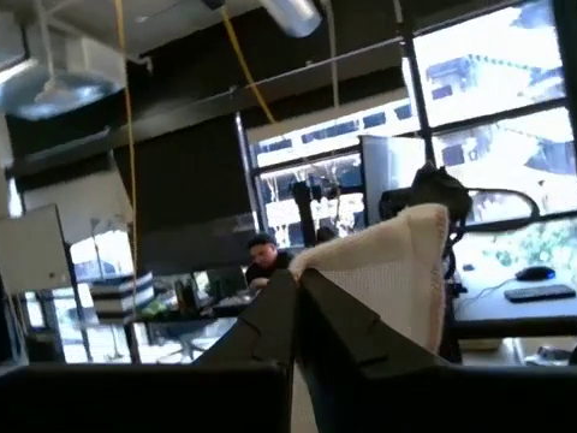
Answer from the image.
What's the range from the camera to point 228,251? Tell me briefly.
Answer:
Point 228,251 lies at roughly 3.62 metres from the camera.
What's the range from the camera to point 166,248? Tell me briefly.
Answer:
Point 166,248 lies at roughly 3.78 metres from the camera.
What's the range from the camera to point 440,106? Tell me briefly.
Answer:
Point 440,106 lies at roughly 3.38 metres from the camera.
What's the range from the camera to point 296,286? Tell me briefly.
Answer:
Point 296,286 lies at roughly 0.09 metres from the camera.
What's the range from the camera to point 33,225? Tell me briefly.
Answer:
Point 33,225 lies at roughly 3.80 metres from the camera.
What's the range from the camera to point 458,320? Tell me briefly.
Answer:
Point 458,320 lies at roughly 1.15 metres from the camera.
What is the depth value of point 65,77? Tell me briefly.
Answer:
Seen from the camera, point 65,77 lies at a depth of 3.13 metres.
